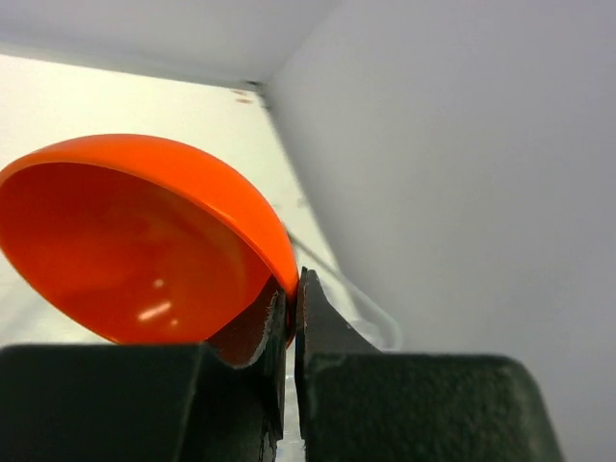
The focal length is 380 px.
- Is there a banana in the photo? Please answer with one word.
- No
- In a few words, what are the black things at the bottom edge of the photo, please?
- The gripper's fingers
- How much extra depth does the spot at pixel <452, 296> have over the bowl at pixel <136, 242>? Report lengths in centimetres.
- 44.6 centimeters
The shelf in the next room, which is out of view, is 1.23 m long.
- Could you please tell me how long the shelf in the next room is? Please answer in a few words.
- 1.23 m
- Less than 100 centimeters between the lens and the spot at pixel <588, 176>? (Y/N)
- Y
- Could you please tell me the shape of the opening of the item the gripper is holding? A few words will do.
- Round, seen as an oval
